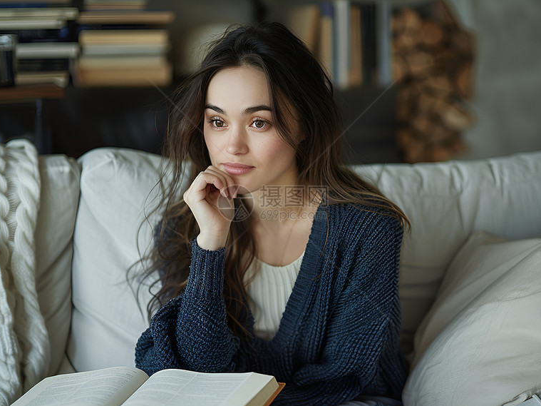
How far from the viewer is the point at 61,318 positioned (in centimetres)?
124

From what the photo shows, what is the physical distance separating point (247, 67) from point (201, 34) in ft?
3.90

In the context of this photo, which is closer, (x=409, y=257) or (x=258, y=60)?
(x=258, y=60)

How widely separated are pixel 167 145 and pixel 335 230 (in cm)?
44

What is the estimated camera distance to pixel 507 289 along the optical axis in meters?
1.02

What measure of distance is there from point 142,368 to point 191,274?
22 centimetres

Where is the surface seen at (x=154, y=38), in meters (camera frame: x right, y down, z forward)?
(-0.42, -0.60, 1.91)

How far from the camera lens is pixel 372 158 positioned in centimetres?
234

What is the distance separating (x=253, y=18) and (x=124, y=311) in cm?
142

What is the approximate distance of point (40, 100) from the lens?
1.61 metres

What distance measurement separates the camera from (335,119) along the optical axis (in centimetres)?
113

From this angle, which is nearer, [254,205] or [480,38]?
[254,205]

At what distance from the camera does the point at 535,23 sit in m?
2.49

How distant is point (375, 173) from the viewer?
4.54 ft

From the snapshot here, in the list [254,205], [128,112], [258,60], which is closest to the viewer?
[258,60]

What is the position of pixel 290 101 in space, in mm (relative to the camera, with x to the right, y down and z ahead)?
(39, -198, 1022)

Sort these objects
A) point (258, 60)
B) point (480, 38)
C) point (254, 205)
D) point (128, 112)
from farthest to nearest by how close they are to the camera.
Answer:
point (480, 38) > point (128, 112) > point (254, 205) > point (258, 60)

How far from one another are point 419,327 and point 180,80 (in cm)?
127

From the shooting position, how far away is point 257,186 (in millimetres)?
1075

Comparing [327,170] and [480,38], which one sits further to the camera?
[480,38]

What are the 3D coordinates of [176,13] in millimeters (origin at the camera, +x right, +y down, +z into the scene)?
(-390, -784, 2165)

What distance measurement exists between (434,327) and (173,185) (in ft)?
2.23

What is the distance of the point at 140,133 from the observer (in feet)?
6.70
